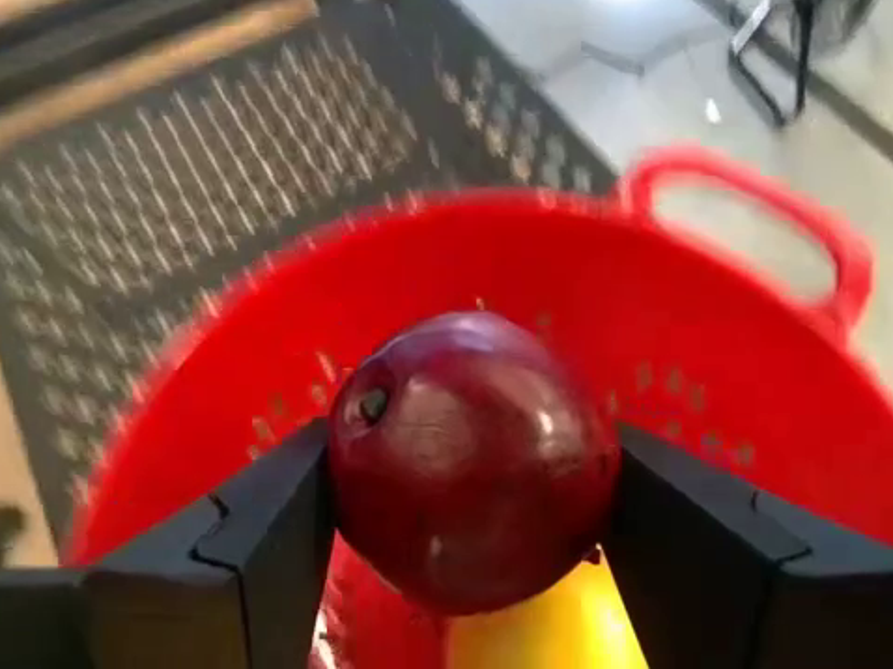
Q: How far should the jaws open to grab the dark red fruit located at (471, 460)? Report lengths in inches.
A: Approximately 1.7 inches.
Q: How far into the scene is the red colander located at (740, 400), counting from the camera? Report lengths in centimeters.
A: Maybe 13.4 centimeters.
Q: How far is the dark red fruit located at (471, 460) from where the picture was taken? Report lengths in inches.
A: The dark red fruit located at (471, 460) sits about 3.3 inches away.
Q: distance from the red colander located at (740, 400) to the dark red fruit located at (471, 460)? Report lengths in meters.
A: Straight line: 0.081 meters.
